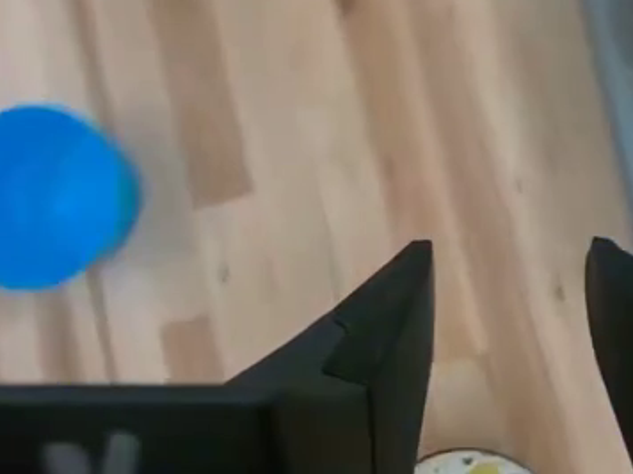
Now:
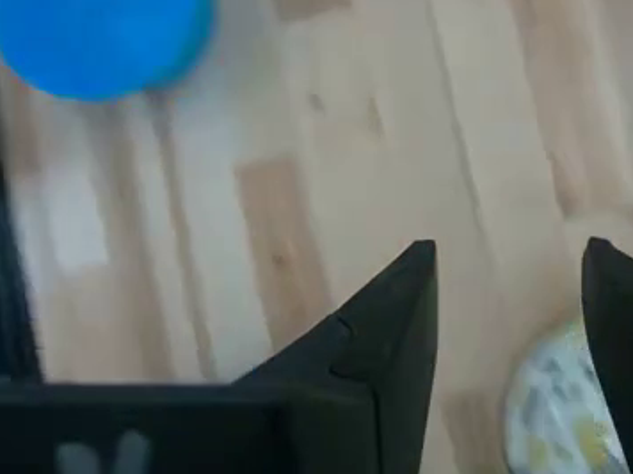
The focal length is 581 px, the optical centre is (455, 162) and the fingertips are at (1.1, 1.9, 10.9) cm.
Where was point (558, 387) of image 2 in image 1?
out of view
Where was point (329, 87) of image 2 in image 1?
[236, 262]
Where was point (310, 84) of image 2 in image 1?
[221, 259]
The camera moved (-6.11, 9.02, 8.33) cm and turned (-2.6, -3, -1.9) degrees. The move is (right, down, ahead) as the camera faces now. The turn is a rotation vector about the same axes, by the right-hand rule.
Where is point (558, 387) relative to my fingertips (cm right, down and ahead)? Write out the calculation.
Match in image 1: out of view, so can't triangulate
Estimated depth ≈ 31.5 cm
Right of the camera = (x - centre x) * depth / focal length = (558 - 455) * 31.5 / 581 = 5.6 cm
Down from the camera = (y - centre y) * depth / focal length = (387 - 162) * 31.5 / 581 = 12.2 cm
From the fingertips = (right, down, depth) - fingertips = (5.6, 12.2, 31.5) - (1.1, 1.9, 10.9) = (4.5, 10.3, 20.6) cm
Between the fingers? no
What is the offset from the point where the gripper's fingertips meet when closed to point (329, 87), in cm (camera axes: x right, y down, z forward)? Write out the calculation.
Match in image 1: (236, 262)
Lens distortion: small
With the camera's turn undone = (236, 262) rotated by (2.6, 3, 1.9) degrees = (269, 227)
Parallax in y = 227 - 87 = 140 px
Pixels from centre = 227 - 162 = 65 px
Depth = (focal length * move down - pixels from centre * move ahead) / parallax = (581 * 9.02 - 65 * 8.33) / 140 = (5240.62 - 541.45) / 140 = 4699.17 / 140 = 33.6 cm
Right of the camera = (x - centre x) * depth / focal length = (329 - 455) * 33.6 / 581 = -7.3 cm
Down from the camera = (y - centre y) * depth / focal length = (87 - 162) * 33.6 / 581 = -4.3 cm
From the fingertips = (right, down, depth) - fingertips = (-7.3, -4.3, 33.6) - (1.1, 1.9, 10.9) = (-8.4, -6.2, 22.7) cm
Between the fingers? no
